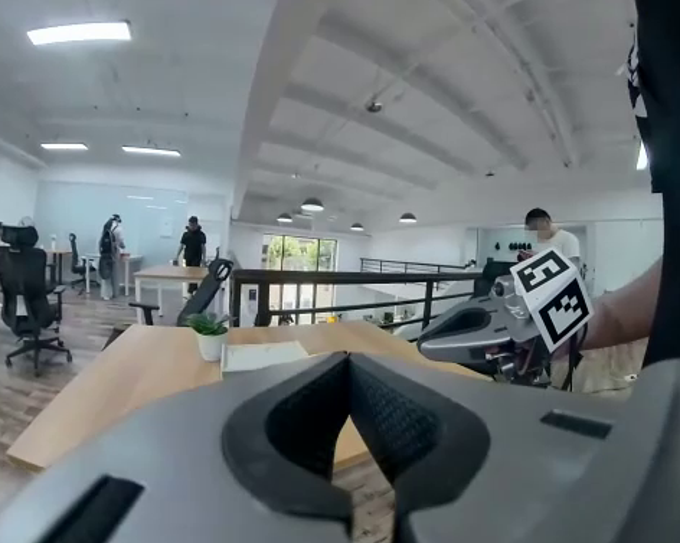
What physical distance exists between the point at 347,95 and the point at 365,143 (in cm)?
153.2

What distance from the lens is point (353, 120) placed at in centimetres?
361.4

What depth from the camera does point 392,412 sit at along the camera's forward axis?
0.079 metres

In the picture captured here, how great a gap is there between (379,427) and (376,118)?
4.929 metres

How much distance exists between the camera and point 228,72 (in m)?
2.415

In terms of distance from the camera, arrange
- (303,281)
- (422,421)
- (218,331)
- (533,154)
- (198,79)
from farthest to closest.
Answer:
(533,154), (198,79), (303,281), (218,331), (422,421)

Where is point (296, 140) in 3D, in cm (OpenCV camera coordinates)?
(-107.4, -310.1, 457.3)

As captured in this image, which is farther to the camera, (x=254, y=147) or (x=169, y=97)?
(x=169, y=97)

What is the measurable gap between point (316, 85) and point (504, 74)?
298.7 cm

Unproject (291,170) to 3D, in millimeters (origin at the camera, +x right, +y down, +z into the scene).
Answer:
(-1364, -2782, 5570)

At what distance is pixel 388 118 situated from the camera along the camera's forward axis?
3763 millimetres

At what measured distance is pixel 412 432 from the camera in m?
0.069

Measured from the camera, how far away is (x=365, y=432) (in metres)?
0.094

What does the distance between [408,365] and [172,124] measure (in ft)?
20.198

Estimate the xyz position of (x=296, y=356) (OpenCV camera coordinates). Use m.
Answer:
(-0.134, 0.262, 0.647)

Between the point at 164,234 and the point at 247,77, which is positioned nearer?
the point at 247,77

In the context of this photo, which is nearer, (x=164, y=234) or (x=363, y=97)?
(x=363, y=97)

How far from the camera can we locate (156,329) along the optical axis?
0.817 metres

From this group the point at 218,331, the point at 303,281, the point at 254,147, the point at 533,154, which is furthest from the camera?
the point at 533,154

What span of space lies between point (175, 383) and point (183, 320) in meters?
1.144

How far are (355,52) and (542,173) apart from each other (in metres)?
5.391

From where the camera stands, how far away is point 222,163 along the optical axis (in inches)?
197.72

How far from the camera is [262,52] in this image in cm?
78.7
